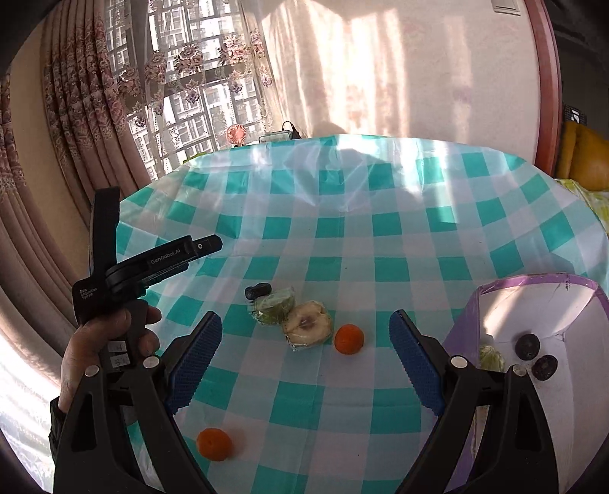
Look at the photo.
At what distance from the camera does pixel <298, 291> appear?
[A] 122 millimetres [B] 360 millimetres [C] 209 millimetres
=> [B]
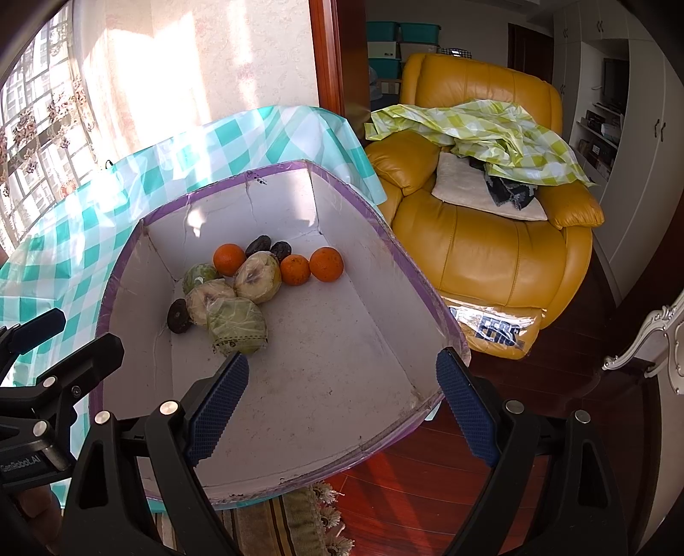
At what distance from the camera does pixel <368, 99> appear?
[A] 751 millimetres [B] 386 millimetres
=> [A]
